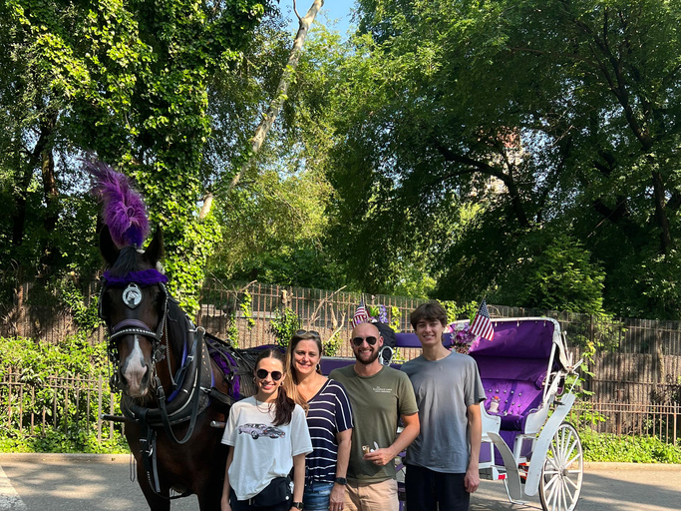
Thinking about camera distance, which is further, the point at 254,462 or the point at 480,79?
the point at 480,79

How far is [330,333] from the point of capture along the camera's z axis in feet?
51.1

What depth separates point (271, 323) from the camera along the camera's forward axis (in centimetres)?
1506

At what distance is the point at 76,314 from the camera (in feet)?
50.2

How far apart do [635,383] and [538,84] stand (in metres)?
9.07

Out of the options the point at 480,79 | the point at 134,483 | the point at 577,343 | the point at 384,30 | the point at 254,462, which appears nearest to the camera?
the point at 254,462

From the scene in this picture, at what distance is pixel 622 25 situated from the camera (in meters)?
17.2

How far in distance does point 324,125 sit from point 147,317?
17196 millimetres

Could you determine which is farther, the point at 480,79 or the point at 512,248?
the point at 512,248

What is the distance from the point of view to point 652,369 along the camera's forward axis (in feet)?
53.1

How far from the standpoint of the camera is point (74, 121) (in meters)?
14.3

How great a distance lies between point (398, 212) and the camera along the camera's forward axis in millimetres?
23615

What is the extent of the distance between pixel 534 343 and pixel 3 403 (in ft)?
27.8

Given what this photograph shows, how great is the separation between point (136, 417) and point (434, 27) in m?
19.0

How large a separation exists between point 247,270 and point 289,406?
24.1 m

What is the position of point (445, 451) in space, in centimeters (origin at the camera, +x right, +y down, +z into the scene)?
(70, 131, 436)

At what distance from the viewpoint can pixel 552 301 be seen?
16405mm

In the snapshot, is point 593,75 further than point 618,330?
Yes

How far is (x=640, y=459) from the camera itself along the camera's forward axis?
13106mm

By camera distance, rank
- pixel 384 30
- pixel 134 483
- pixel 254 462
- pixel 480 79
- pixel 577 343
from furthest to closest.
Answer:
pixel 384 30 → pixel 480 79 → pixel 577 343 → pixel 134 483 → pixel 254 462

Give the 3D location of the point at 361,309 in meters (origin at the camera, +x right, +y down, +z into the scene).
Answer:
(0.26, 0.69, 8.23)

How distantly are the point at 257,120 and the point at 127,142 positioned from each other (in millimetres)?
5471

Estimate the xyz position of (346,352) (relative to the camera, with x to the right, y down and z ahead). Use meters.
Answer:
(0.14, 2.37, 15.83)
